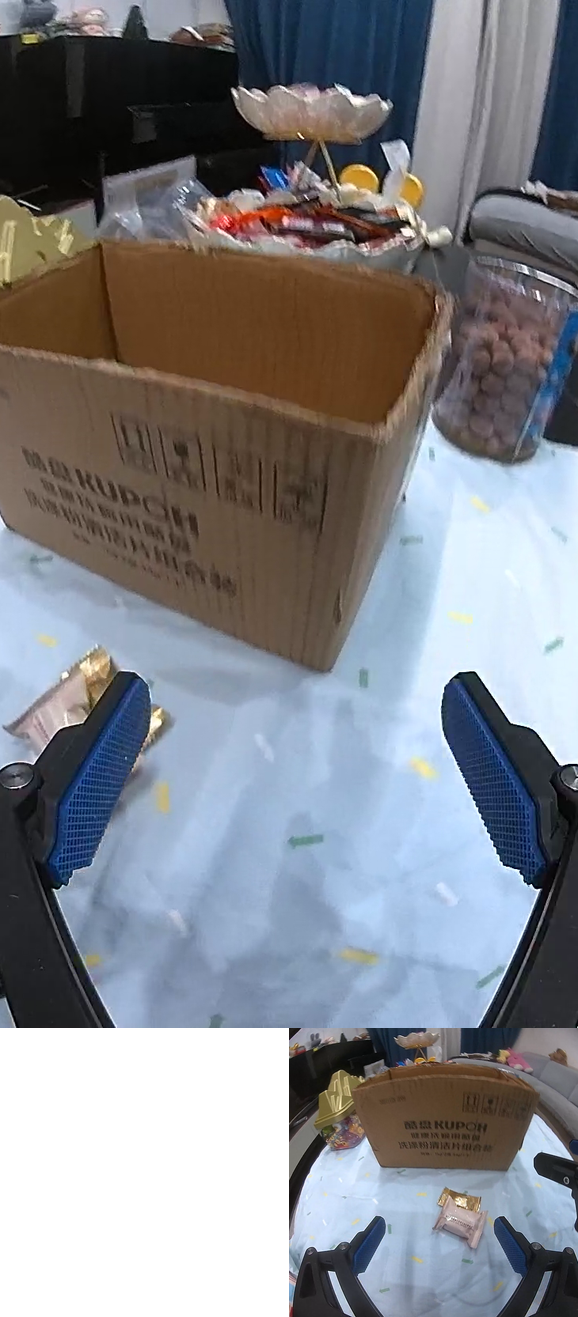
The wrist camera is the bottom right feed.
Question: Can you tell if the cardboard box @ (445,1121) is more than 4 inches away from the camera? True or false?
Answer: True.

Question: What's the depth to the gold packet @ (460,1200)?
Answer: 7.4 inches.

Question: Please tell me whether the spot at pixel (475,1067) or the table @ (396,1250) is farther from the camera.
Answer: The spot at pixel (475,1067).

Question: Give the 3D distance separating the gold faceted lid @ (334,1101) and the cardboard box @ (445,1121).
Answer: 10.4 inches.

